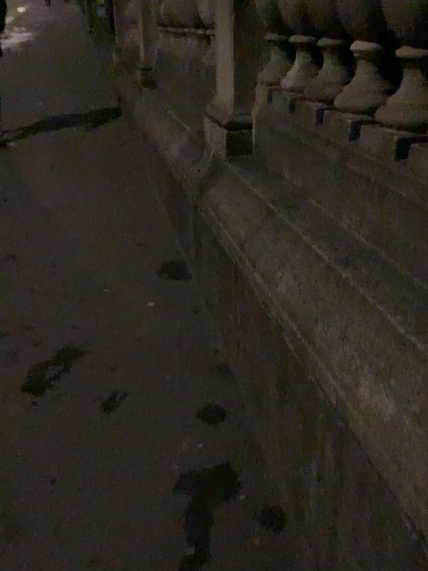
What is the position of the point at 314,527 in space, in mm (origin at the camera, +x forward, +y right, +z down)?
(1372, 228, 551)

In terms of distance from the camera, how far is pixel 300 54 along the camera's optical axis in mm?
2069

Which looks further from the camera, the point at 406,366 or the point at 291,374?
the point at 291,374

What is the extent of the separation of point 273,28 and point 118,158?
9.20 ft

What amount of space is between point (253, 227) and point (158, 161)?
225 cm

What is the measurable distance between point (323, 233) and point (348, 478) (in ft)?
2.23

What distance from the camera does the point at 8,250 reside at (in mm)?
3408

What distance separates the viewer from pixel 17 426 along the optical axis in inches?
80.4

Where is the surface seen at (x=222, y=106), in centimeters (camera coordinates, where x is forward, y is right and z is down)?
(244, 3, -71)

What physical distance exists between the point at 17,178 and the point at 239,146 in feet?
8.93

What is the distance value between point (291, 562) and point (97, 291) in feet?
5.70

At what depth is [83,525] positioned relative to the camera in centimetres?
166

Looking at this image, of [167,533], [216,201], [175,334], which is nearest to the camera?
[167,533]

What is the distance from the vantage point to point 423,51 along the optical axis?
135 centimetres

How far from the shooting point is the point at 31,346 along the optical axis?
249cm

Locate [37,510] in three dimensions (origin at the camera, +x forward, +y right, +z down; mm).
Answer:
(1713, -496, 633)

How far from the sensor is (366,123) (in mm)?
1574

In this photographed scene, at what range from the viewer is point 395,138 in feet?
4.64

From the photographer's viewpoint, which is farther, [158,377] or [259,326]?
[158,377]

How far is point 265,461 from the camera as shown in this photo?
69.6 inches

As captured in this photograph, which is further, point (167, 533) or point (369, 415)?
point (167, 533)

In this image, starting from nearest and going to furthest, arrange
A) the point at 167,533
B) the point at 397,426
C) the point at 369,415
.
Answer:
the point at 397,426 < the point at 369,415 < the point at 167,533

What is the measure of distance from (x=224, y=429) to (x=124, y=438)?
1.07 ft
